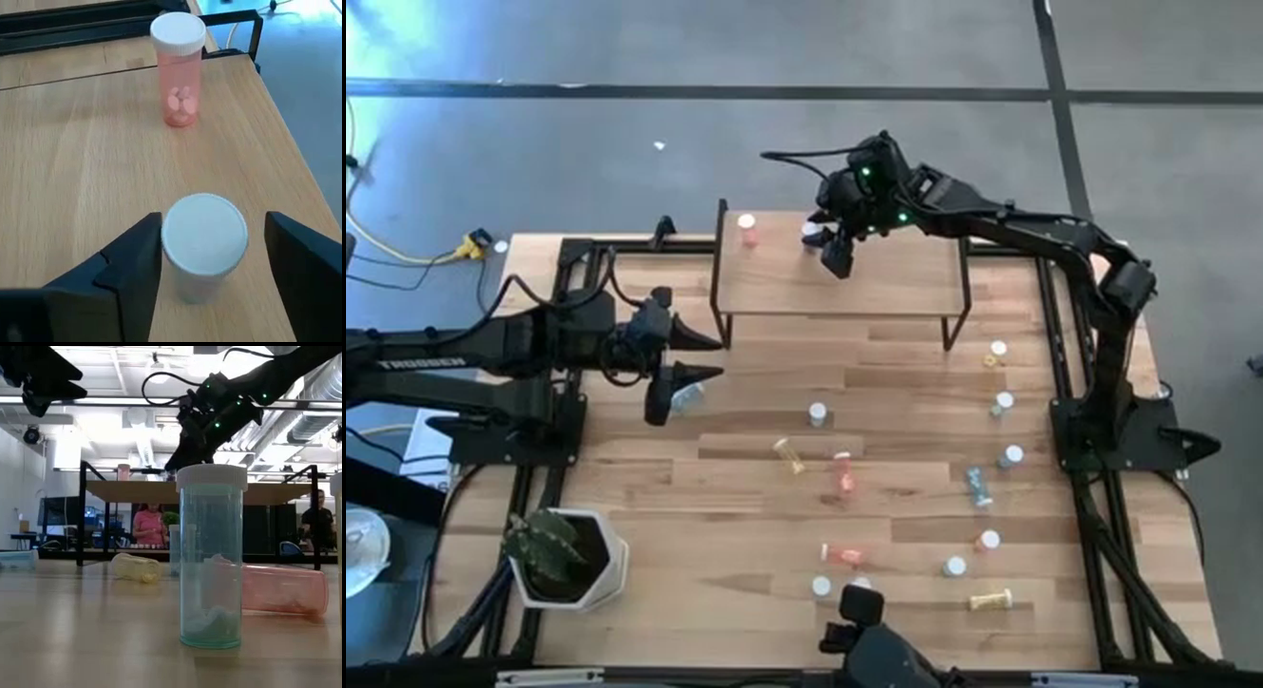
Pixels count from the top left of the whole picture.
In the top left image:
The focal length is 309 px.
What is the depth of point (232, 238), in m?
0.09
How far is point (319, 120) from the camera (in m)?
1.51
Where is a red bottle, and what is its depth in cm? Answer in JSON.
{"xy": [178, 69], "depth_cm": 15.5}
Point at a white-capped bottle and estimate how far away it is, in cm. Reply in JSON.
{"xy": [204, 243], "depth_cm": 8.9}
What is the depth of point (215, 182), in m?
0.17
